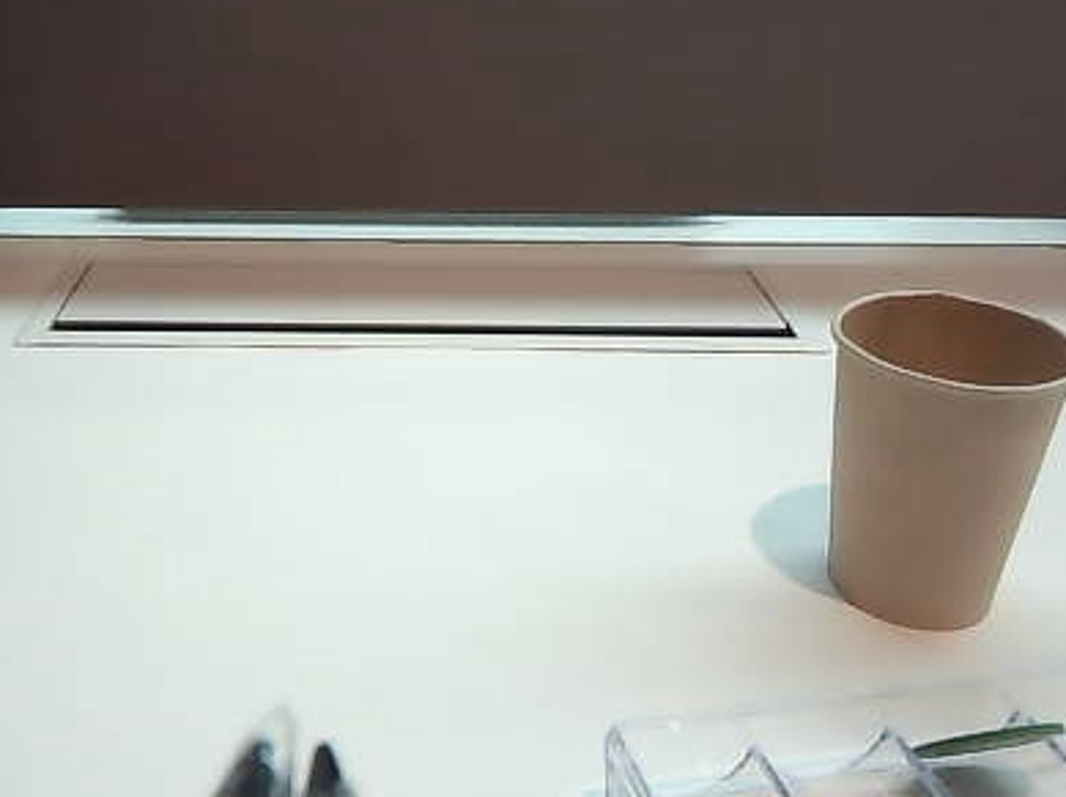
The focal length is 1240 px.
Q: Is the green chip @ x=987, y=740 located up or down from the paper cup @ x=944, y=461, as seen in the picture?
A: Down
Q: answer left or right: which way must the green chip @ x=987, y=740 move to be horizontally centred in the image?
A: Left
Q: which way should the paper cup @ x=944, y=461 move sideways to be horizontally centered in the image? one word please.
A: Left
